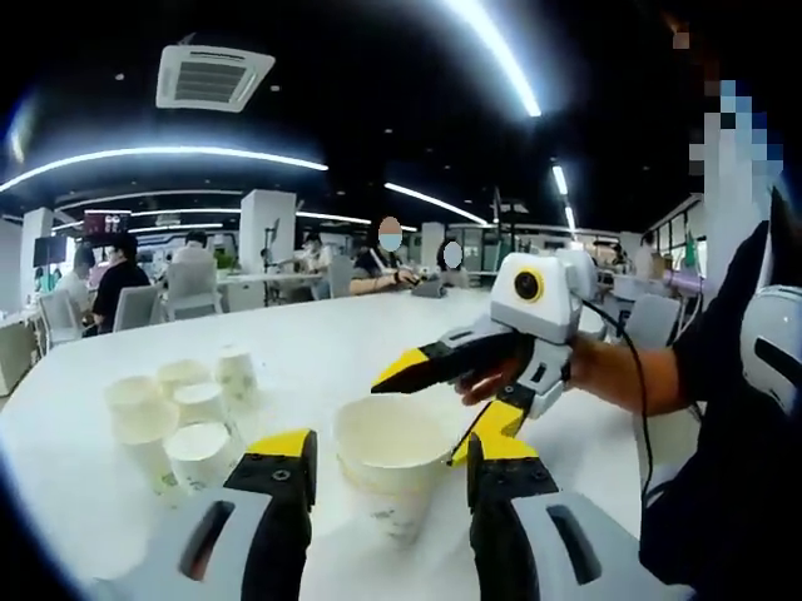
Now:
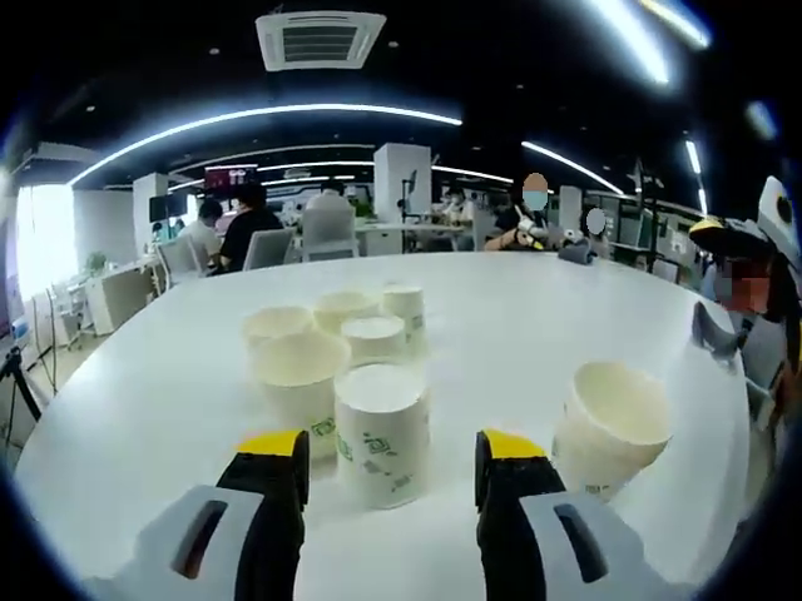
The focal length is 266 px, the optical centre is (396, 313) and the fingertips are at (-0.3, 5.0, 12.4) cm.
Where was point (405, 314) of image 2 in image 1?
[234, 376]
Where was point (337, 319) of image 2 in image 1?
[172, 387]
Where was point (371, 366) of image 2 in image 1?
[193, 426]
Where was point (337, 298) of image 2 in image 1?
[174, 367]
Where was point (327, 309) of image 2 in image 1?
[165, 378]
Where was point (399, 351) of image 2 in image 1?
[219, 411]
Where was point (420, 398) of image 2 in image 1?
[223, 448]
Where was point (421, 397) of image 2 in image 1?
[225, 447]
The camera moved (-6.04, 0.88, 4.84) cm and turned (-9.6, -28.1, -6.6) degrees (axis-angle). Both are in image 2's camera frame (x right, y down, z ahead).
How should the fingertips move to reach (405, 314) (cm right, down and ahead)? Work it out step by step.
Same point in image 1: (234, 376)
Lens distortion: too large to triangulate
Estimated depth ~ 30.9 cm
Right of the camera = (x - centre x) * depth / focal length = (405 - 396) * 30.9 / 266 = 1.0 cm
Down from the camera = (y - centre y) * depth / focal length = (314 - 313) * 30.9 / 266 = 0.1 cm
From the fingertips = (right, down, depth) - fingertips = (1.0, 0.1, 30.9) - (-0.3, 5.0, 12.4) = (1.3, -4.9, 18.5) cm
Would the fingertips close on that exact spot? no
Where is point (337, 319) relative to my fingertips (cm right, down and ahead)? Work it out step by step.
Same point in image 1: (172, 387)
Lens distortion: too large to triangulate
Estimated depth ~ 23.8 cm
Right of the camera = (x - centre x) * depth / focal length = (337 - 396) * 23.8 / 266 = -5.3 cm
Down from the camera = (y - centre y) * depth / focal length = (319 - 313) * 23.8 / 266 = 0.5 cm
From the fingertips = (right, down, depth) - fingertips = (-5.3, 0.5, 23.8) - (-0.3, 5.0, 12.4) = (-5.0, -4.5, 11.4) cm
Would the fingertips close on that exact spot? no
